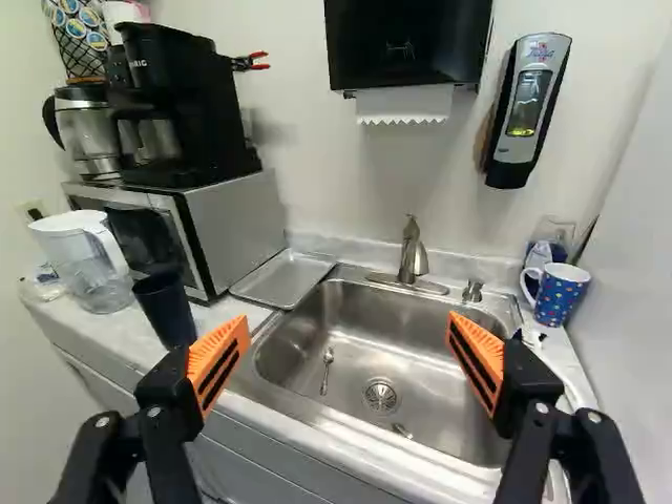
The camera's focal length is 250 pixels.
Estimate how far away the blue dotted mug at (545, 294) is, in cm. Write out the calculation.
True size ≈ 15.0 cm
Edges: (534, 318), (562, 262)
Size in the image = √((562 - 534)² + (318 - 262)²) = 63 px
Distance from the camera = focal length · true size / size in the image = 250 · 15.0 / 63 = 59.5 cm
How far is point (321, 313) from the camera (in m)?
0.822
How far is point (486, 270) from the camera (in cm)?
73.6
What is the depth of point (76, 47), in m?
0.664
